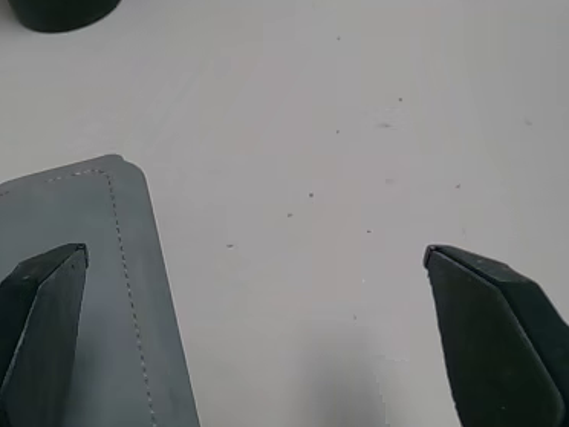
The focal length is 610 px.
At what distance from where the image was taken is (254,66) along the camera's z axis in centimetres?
26.7

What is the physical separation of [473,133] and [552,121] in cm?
2.9

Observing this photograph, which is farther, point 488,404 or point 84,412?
point 84,412

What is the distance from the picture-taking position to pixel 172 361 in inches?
6.62

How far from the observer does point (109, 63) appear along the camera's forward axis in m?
0.276

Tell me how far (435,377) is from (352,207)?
66 mm

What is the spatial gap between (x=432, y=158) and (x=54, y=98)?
165mm

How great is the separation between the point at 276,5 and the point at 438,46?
81 millimetres

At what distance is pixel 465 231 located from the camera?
207mm

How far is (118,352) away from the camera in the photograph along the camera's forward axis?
0.160m

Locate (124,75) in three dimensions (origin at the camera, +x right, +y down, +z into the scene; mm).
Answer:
(-73, -64, 270)

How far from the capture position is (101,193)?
195mm

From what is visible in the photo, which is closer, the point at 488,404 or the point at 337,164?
the point at 488,404

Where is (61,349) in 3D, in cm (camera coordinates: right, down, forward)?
(-4.1, 2.5, 10.5)

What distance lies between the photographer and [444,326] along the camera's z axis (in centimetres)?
12.0

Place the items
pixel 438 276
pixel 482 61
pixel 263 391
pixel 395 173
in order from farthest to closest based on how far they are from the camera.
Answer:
pixel 482 61 → pixel 395 173 → pixel 263 391 → pixel 438 276

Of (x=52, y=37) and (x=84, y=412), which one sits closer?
(x=84, y=412)

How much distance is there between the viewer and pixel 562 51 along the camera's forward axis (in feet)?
0.849

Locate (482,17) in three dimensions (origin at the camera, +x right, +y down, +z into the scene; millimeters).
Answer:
(86, -86, 276)

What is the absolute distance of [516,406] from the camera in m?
0.092

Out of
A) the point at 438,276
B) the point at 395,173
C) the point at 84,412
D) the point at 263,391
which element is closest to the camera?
the point at 438,276

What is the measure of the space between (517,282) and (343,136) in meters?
0.141

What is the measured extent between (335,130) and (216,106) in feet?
0.171
